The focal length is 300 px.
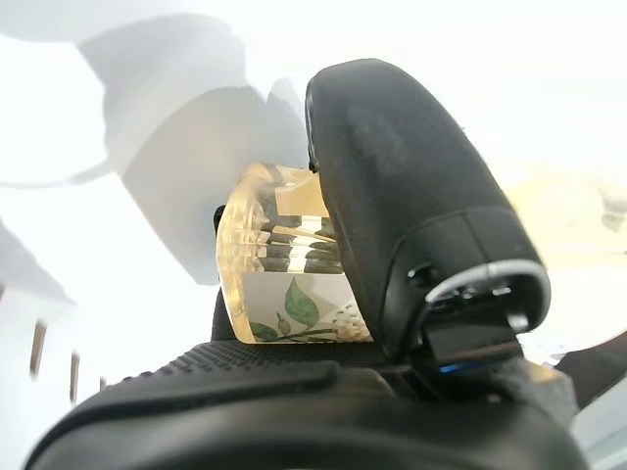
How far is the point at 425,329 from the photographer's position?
50 mm

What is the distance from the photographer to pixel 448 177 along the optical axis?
0.052 meters

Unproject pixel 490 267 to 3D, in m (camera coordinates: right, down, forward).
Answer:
(0.028, 0.006, 0.046)

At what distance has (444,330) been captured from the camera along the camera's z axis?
0.050m

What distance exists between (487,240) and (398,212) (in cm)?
1.4

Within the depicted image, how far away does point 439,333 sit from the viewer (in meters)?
0.050

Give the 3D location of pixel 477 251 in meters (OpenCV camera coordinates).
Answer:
(0.026, 0.003, 0.047)

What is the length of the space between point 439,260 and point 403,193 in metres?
0.013

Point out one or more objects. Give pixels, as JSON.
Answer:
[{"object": "bottle", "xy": [284, 280]}]

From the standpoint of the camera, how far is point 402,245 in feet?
0.163

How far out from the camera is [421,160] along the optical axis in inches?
2.13

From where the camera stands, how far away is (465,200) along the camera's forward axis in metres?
0.050

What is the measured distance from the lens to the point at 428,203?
1.98 inches
